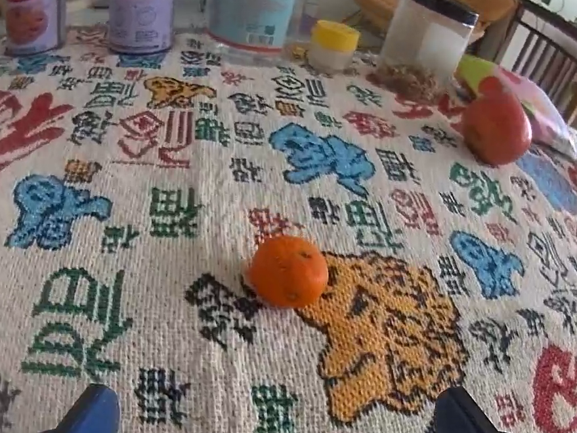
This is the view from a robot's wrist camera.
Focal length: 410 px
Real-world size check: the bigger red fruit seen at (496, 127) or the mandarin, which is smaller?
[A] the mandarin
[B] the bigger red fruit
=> A
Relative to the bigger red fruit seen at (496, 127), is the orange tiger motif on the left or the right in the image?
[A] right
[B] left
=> B
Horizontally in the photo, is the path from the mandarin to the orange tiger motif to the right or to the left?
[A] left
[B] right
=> B
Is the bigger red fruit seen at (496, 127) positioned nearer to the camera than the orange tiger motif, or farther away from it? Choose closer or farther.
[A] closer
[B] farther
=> B
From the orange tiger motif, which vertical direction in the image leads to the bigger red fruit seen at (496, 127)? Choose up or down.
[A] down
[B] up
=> B
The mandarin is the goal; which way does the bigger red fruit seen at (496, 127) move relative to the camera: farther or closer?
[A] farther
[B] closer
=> B
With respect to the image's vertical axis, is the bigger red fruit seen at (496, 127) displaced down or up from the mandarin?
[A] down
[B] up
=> B
